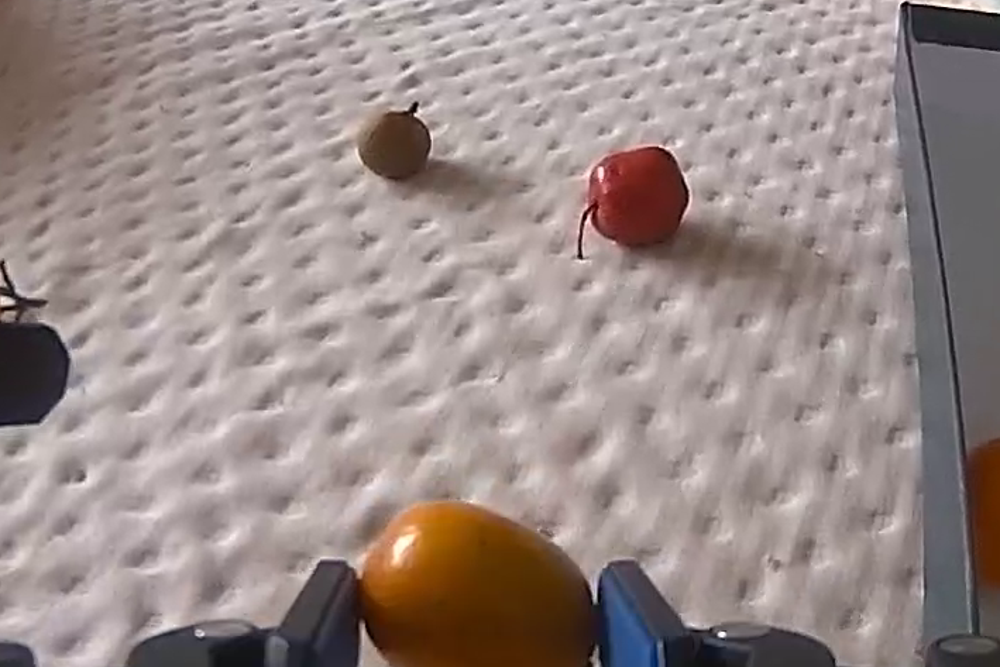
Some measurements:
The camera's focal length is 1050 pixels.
If a waterline drawn on the image rose steadily from its bottom edge, which of the smooth oval orange fruit @ (478, 604) or the red fruit @ (641, 195) would it reach last?
The red fruit.

With fake shallow focus locked on the nearest part of the scene, which of the smooth oval orange fruit @ (478, 604) or the small brown fruit @ (394, 144) would look crisper?
The smooth oval orange fruit.

Suppose someone insists the smooth oval orange fruit @ (478, 604) is not farther from the camera than the red fruit @ (641, 195). Are they right or wrong?
Right.

If you tore the picture into two strips with a vertical tear separating the smooth oval orange fruit @ (478, 604) from the red fruit @ (641, 195), which strip would the smooth oval orange fruit @ (478, 604) be on, the right or left strip?
Left.

Rotating the picture 90 degrees counterclockwise, which would sit farther right, the red fruit @ (641, 195) or the smooth oval orange fruit @ (478, 604)?
The smooth oval orange fruit.

In the horizontal range covered by the small brown fruit @ (394, 144) and the red fruit @ (641, 195), is the red fruit @ (641, 195) at the left or right end?
Right.

